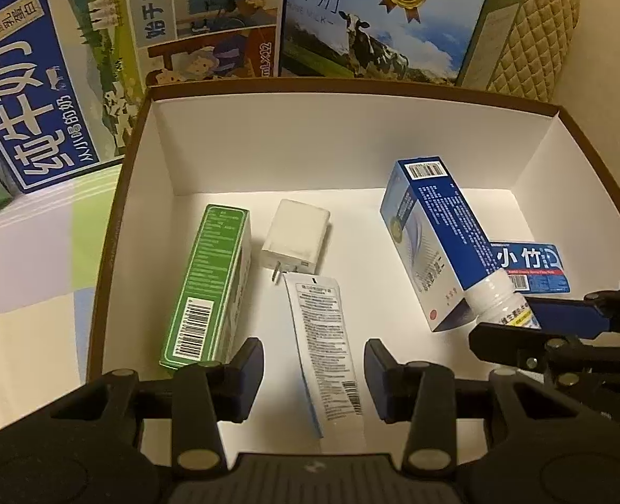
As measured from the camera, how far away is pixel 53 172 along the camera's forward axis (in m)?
0.320

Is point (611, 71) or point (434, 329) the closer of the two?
point (434, 329)

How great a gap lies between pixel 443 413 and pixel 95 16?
31.6 centimetres

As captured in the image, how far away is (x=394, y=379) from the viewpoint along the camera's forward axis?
0.107 meters

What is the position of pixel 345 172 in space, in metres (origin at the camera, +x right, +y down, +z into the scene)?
(0.030, -0.069, 0.334)

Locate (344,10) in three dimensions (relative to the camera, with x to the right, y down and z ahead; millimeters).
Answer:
(34, -242, 342)

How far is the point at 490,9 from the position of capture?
10.15 inches

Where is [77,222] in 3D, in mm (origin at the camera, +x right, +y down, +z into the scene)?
(-210, -26, 311)

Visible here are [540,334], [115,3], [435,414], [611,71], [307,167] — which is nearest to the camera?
[435,414]

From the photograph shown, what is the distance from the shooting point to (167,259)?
0.276 m

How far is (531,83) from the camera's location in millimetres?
615

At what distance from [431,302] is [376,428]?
0.324 ft

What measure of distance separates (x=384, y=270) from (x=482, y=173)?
0.479ft

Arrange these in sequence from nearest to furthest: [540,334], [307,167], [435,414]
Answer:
1. [435,414]
2. [540,334]
3. [307,167]

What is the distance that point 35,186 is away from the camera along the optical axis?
1.050ft

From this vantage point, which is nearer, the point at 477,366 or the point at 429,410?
the point at 429,410

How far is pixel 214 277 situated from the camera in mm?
233

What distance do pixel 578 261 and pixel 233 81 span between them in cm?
31.3

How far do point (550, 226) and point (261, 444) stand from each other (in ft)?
1.013

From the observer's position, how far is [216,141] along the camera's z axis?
0.944 ft

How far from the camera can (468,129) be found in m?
0.301

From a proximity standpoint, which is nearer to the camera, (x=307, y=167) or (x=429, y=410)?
(x=429, y=410)

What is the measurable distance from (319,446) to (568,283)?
0.793 ft
